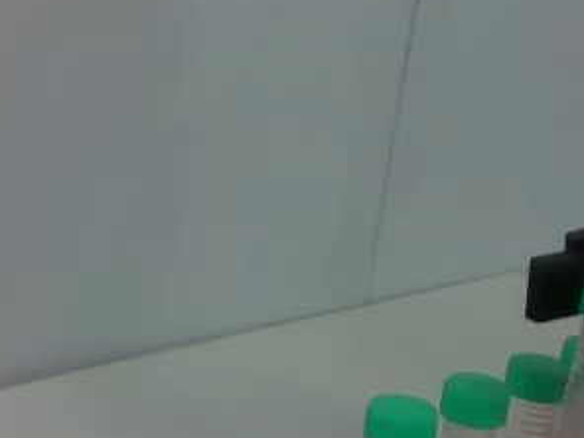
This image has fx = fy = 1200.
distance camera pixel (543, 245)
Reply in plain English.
From the lens, pixel (543, 245) is about 943 mm away.

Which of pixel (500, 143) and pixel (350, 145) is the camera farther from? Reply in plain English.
Of pixel (500, 143) and pixel (350, 145), the one sitting further away is pixel (500, 143).

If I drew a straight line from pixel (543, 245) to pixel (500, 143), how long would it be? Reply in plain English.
Going straight from pixel (543, 245) to pixel (500, 143) covers 125 mm.

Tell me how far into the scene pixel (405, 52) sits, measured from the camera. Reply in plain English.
Seen from the camera, pixel (405, 52) lies at a depth of 753 mm.

